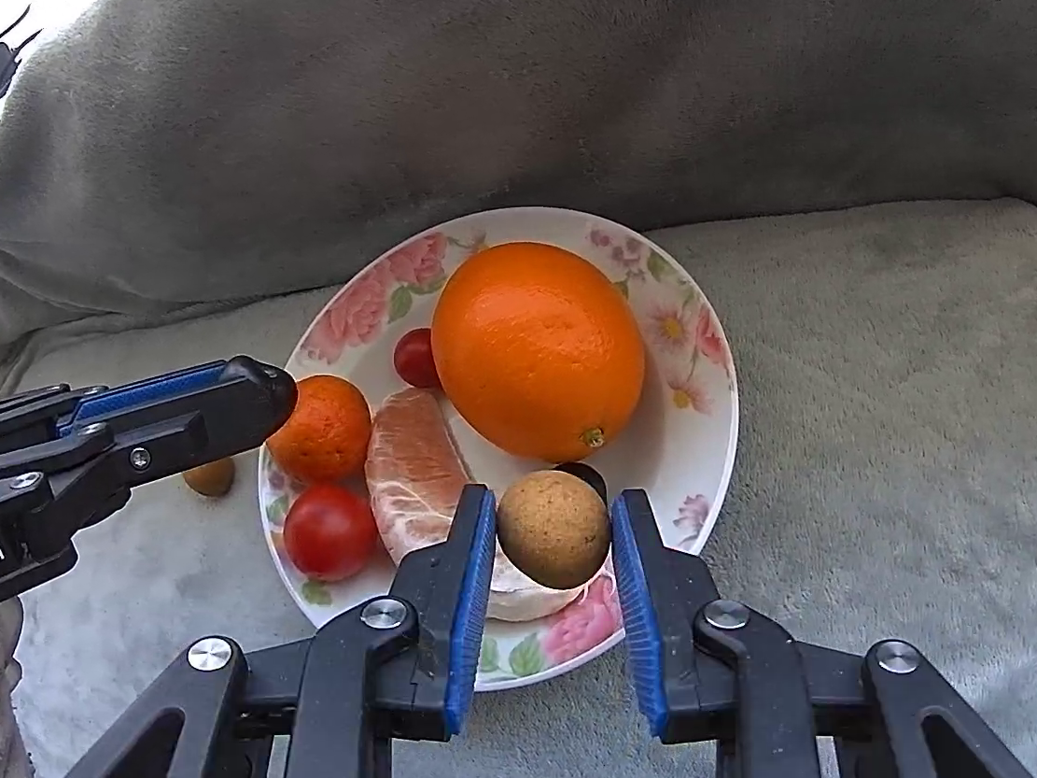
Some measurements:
(1) Pick the farther one: the brown round fruit at (551, 517) or the white plate. Format: JSON
Solution: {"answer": "white plate"}
(2) Would the brown round fruit at (551, 517) make it through a 10 millimetres-wide passage? Format: JSON
Solution: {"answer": false}
